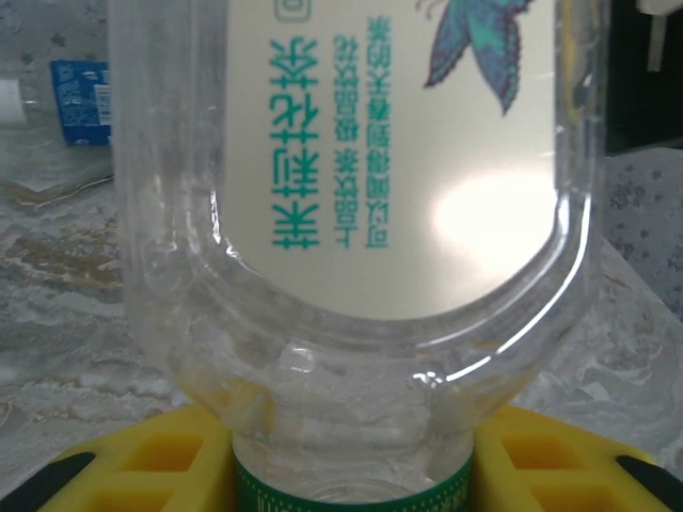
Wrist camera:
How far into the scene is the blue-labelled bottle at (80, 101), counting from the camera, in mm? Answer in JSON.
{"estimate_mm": 307}

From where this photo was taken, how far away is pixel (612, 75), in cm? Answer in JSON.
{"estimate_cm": 14.1}

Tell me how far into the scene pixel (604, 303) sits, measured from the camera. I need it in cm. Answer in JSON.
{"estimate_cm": 50.3}

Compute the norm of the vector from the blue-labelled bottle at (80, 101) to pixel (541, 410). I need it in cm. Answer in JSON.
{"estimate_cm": 46.1}

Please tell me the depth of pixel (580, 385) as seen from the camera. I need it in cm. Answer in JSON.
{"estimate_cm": 41.6}

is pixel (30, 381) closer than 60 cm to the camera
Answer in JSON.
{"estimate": true}

